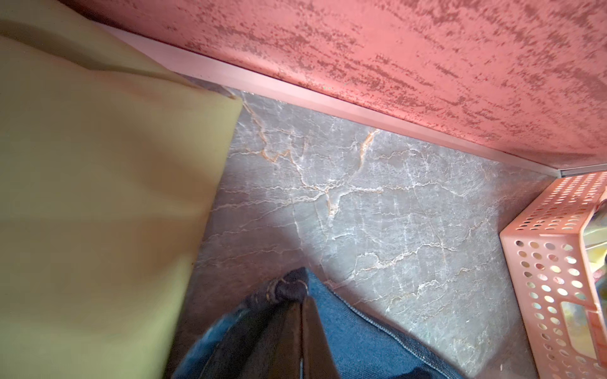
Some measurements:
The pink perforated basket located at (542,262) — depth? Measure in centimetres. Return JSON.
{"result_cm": 29.2}
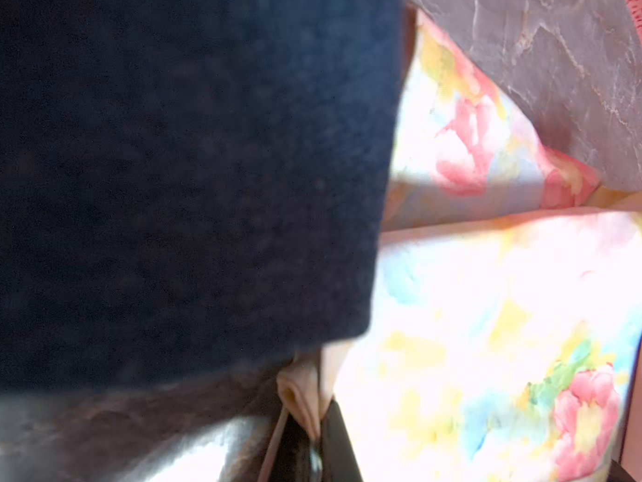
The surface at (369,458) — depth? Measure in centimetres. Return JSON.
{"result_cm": 10.7}
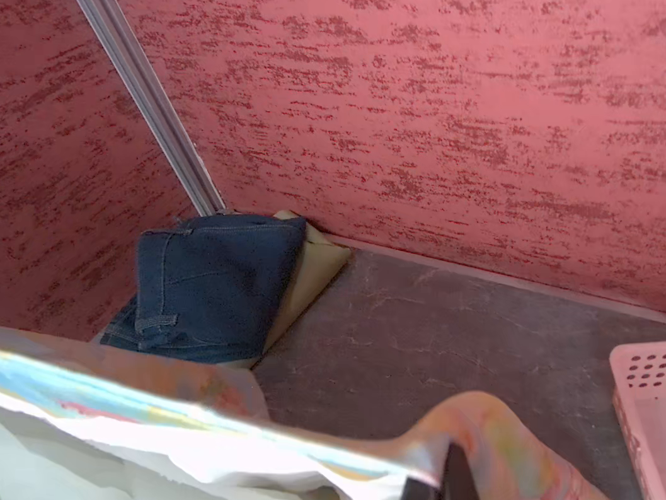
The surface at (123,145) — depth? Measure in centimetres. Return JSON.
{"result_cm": 76.9}
